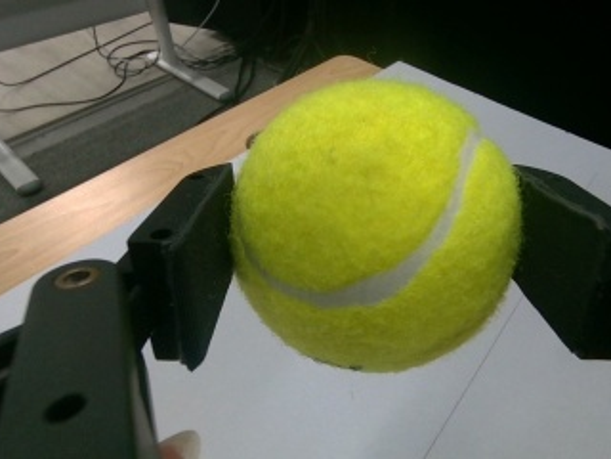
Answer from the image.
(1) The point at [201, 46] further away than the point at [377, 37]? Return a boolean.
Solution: true
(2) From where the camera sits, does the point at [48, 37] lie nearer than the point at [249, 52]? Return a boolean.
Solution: true
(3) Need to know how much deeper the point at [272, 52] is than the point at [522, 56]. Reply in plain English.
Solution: Subtracting the depth of the point at [522, 56] from that of the point at [272, 52] gives 0.82 m.
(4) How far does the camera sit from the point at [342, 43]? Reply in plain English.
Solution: Seen from the camera, the point at [342, 43] lies at a depth of 1.53 m.
